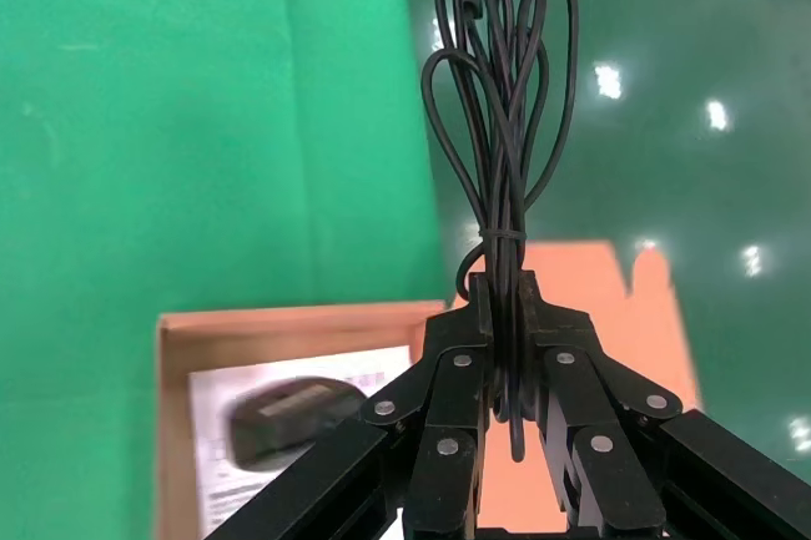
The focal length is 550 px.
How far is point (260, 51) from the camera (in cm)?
41.7
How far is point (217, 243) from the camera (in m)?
0.358
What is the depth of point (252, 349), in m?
0.337
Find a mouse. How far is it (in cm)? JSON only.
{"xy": [291, 413], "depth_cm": 32.5}
